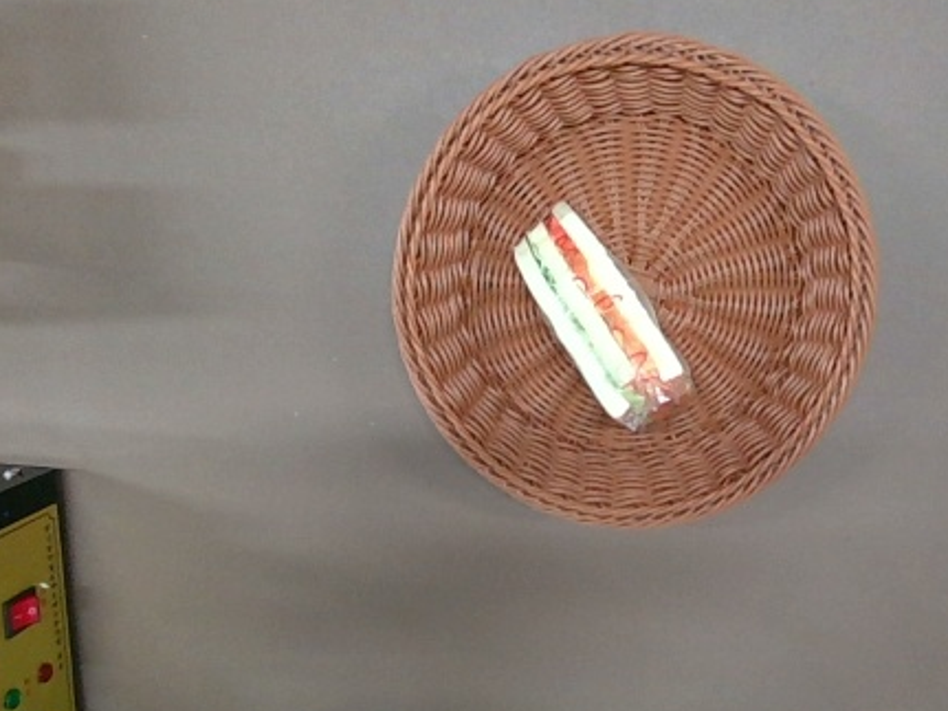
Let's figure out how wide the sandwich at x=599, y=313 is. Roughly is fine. 0.05 m
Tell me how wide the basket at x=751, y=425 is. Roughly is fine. 0.29 m
